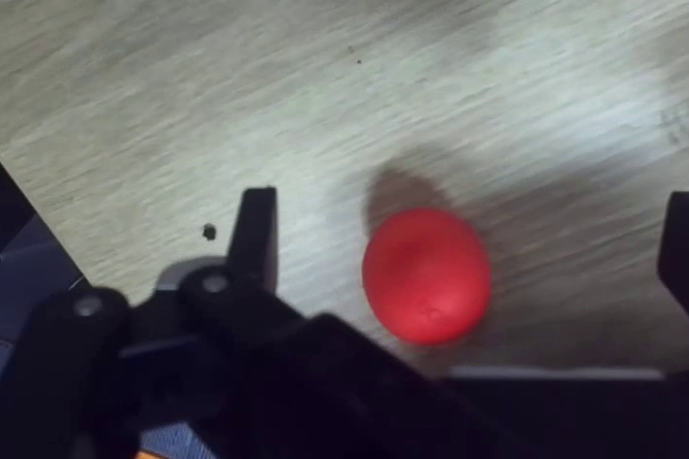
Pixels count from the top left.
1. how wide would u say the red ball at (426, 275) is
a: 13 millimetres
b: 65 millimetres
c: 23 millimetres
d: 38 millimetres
d: 38 millimetres
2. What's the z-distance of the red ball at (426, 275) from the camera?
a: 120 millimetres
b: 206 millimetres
b: 206 millimetres
